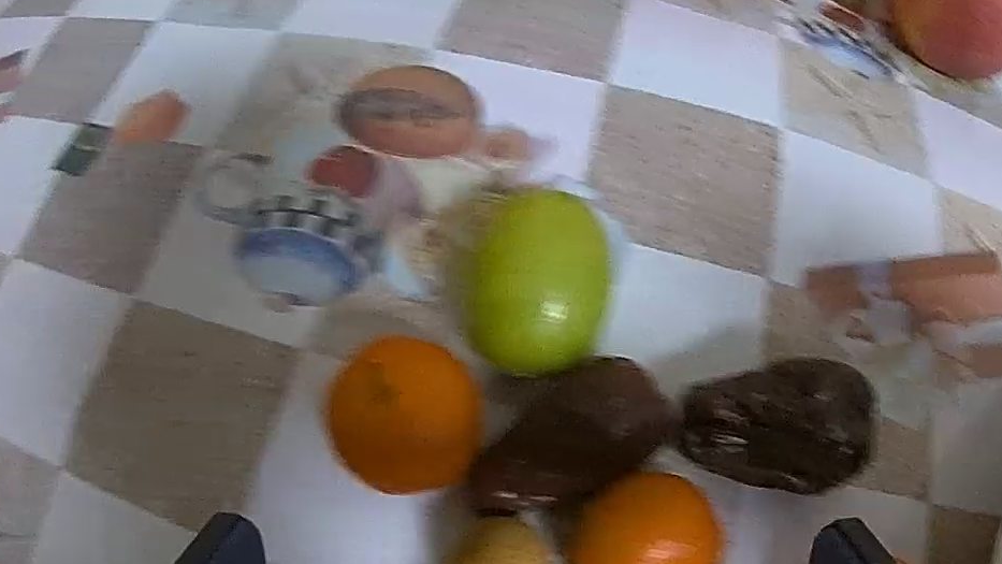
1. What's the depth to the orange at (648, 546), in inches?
5.6 inches
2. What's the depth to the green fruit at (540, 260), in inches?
6.4 inches
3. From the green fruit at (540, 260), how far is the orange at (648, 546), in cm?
7.3 centimeters
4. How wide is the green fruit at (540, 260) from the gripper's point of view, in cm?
3.7 centimeters
